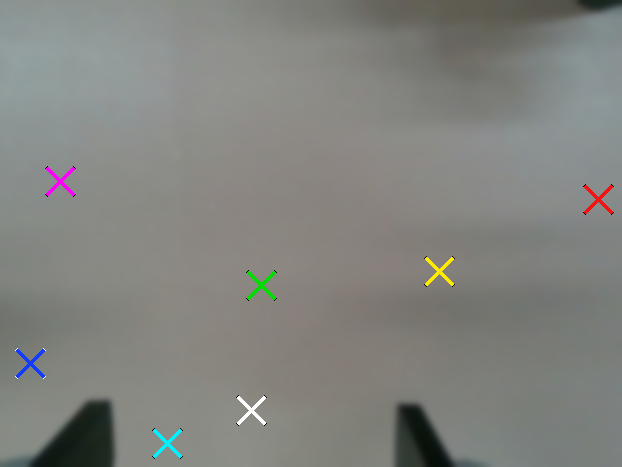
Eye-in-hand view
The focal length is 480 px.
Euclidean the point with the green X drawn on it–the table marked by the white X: 0.166 m
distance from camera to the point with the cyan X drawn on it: 0.608 m
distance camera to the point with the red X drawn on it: 0.562 m
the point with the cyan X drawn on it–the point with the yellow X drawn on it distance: 0.406 m
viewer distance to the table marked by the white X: 0.602 m
